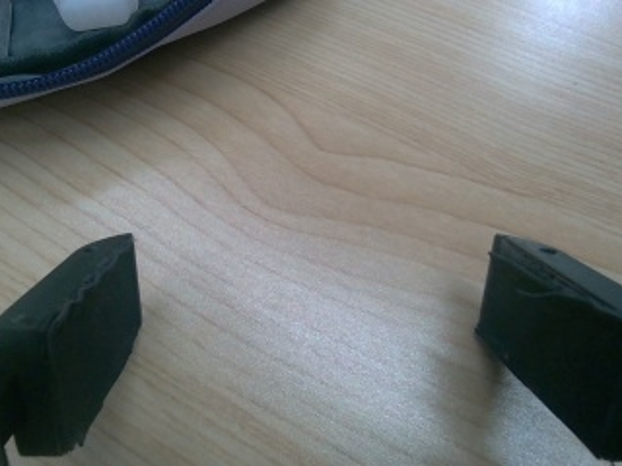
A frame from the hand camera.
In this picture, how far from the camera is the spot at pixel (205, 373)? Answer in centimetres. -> Roughly 9.4 centimetres
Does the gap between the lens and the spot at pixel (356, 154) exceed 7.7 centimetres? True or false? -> True
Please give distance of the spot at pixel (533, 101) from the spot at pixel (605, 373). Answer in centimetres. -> Roughly 10.3 centimetres
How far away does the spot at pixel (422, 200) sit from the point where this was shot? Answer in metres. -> Roughly 0.120 metres
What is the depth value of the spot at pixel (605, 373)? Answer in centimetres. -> Roughly 6.6 centimetres
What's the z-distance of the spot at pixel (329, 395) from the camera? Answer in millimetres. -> Roughly 94 millimetres
